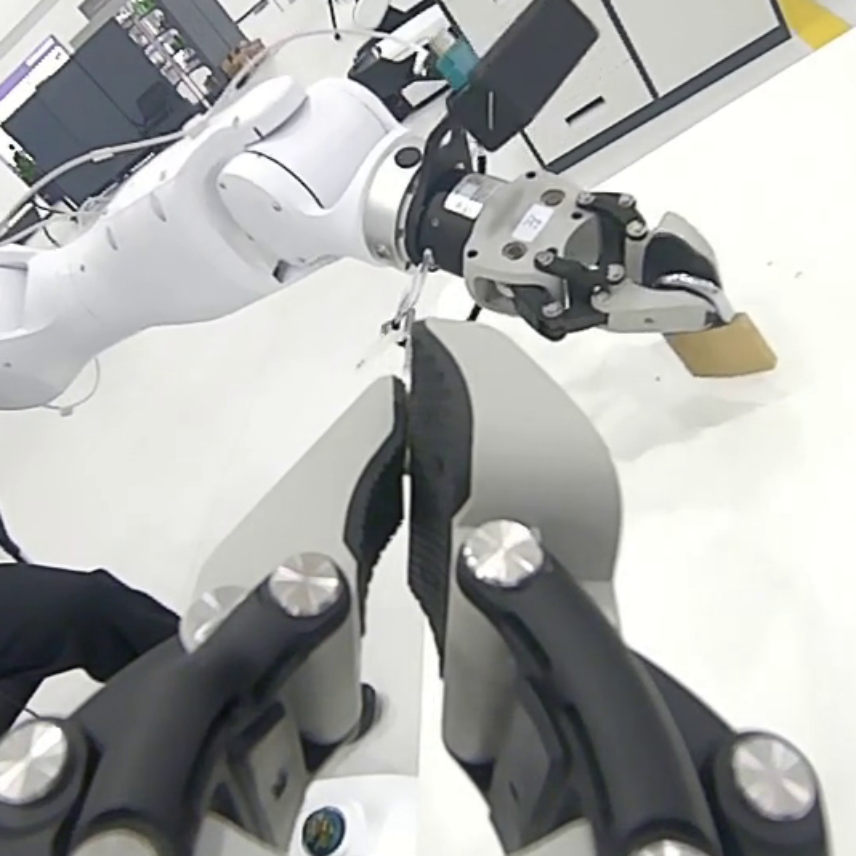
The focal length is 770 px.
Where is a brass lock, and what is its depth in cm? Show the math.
Pixel: (730, 348)
Endpoints: (683, 364), (764, 340)
Size in pixels = √((764 − 683)² + (364 − 340)²) = 84 px
Physical size ≈ 4.2 cm
Depth = focal length × physical size / size in pixels = 770 × 4.2 / 84 = 38.5 cm
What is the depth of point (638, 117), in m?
2.193
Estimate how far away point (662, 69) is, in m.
2.096
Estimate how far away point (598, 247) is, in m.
0.379
